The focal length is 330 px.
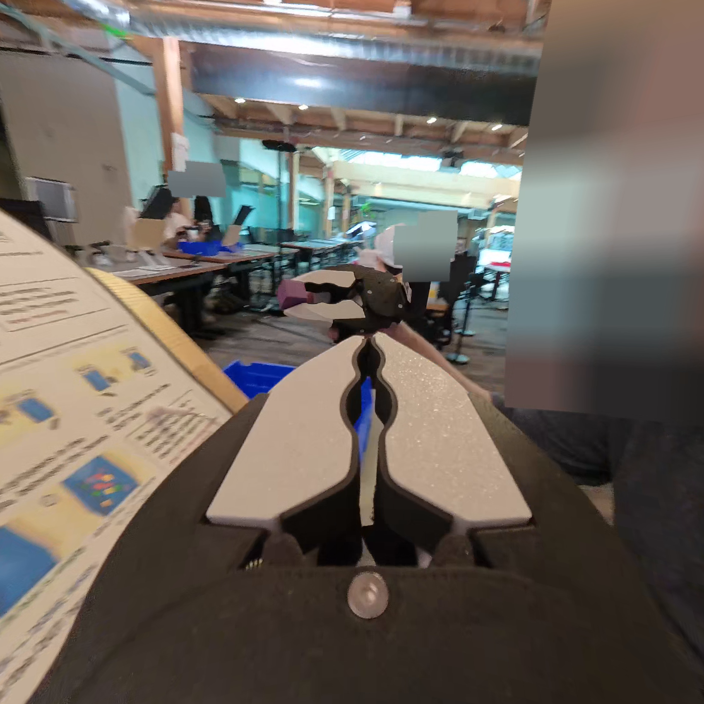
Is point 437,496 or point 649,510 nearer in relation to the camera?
point 437,496

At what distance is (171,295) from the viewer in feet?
12.61

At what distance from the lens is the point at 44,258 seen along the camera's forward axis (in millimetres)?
288

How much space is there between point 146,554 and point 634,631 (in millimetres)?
78

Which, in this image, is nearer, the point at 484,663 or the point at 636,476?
the point at 484,663

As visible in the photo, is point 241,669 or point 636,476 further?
point 636,476

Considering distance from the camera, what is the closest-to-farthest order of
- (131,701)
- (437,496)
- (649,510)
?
1. (131,701)
2. (437,496)
3. (649,510)

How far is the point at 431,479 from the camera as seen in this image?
0.07 m

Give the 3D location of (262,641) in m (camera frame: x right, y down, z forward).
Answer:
(-0.012, 0.039, 0.043)

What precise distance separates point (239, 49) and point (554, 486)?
5223 mm

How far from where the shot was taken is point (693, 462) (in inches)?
10.92

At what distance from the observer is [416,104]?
3782mm

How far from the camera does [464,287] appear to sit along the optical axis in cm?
227.0

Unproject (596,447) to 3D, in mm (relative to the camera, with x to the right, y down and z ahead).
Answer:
(306, 120, 394)

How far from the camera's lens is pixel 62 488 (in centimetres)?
19.5

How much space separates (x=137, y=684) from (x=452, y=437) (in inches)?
2.60

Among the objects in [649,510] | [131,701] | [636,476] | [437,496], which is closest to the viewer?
[131,701]

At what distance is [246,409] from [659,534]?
41.4 cm

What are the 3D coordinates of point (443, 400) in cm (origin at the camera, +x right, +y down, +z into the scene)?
(2.6, 1.4, 9.0)

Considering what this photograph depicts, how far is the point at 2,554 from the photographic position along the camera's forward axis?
16.2cm

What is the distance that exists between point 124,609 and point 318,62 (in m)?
4.89

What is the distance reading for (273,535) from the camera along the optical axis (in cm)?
6.0

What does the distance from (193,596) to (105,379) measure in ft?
0.86
